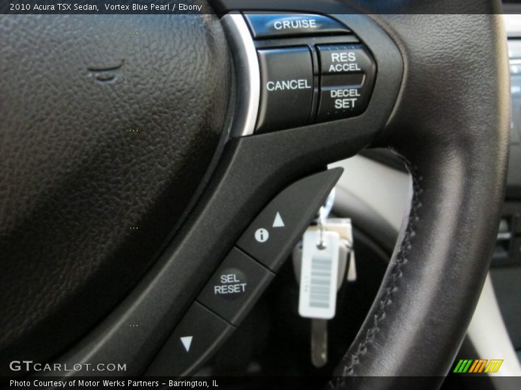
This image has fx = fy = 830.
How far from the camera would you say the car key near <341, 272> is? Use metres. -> Approximately 0.388 m.
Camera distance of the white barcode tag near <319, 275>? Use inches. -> Close to 14.4 in.
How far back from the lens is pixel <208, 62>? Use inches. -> 12.3 in.
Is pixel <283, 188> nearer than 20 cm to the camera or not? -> no
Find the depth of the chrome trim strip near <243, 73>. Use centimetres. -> 31.8 cm.
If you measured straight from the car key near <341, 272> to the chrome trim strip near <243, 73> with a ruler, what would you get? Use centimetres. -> Around 11.8 cm, point to point.
